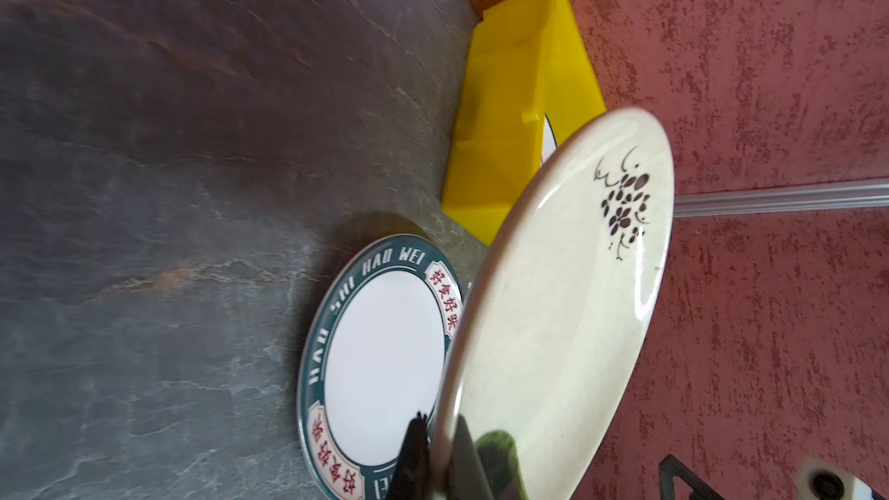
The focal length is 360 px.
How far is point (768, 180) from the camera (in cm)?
66.2
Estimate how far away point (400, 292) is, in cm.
29.2
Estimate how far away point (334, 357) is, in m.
0.237
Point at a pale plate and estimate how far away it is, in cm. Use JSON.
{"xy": [542, 358], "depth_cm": 14.9}
